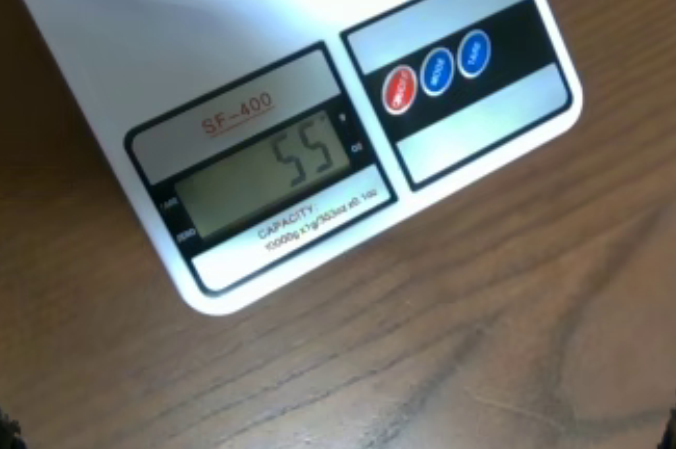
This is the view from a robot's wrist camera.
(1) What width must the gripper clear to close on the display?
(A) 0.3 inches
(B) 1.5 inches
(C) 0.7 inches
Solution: (C) 0.7 inches
